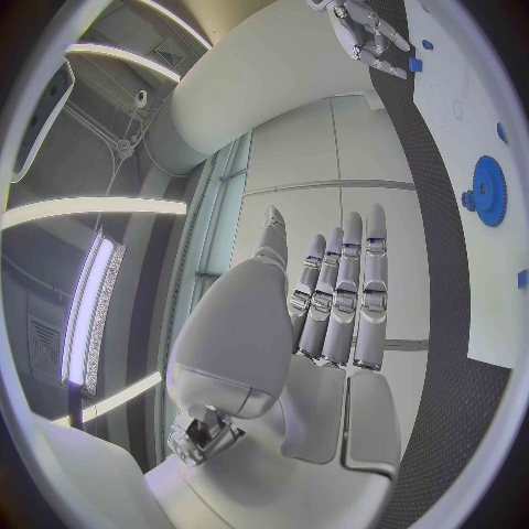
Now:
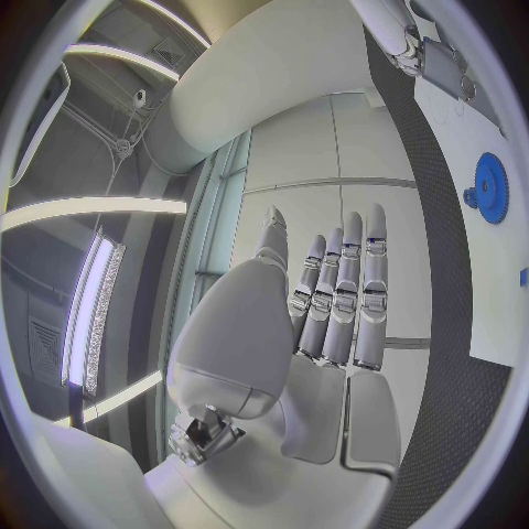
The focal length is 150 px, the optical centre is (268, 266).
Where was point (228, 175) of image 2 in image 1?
[228, 177]
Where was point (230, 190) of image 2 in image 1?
[230, 191]
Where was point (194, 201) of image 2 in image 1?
[194, 202]
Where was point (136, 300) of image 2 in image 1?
[135, 300]
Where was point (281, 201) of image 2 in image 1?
[281, 202]
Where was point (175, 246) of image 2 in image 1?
[175, 247]
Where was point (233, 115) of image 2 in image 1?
[233, 117]
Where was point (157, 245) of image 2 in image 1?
[157, 245]
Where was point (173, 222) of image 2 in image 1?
[173, 223]
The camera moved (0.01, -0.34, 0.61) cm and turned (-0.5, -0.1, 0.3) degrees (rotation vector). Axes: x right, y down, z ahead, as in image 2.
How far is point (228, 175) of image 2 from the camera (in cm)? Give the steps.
In image 1: (228, 177)
Lens distortion: too large to triangulate
Estimated depth ~ 202.8 cm
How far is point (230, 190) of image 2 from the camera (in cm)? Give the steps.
In image 1: (230, 191)
Lens distortion: too large to triangulate
Estimated depth ~ 193.0 cm
